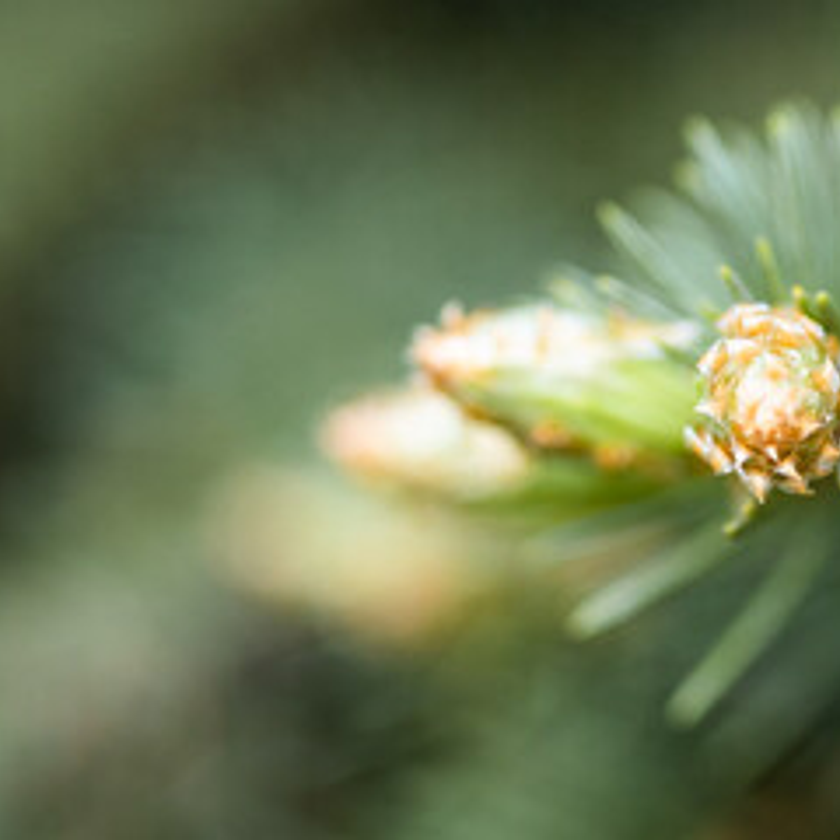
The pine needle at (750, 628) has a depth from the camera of 15.8 centimetres.
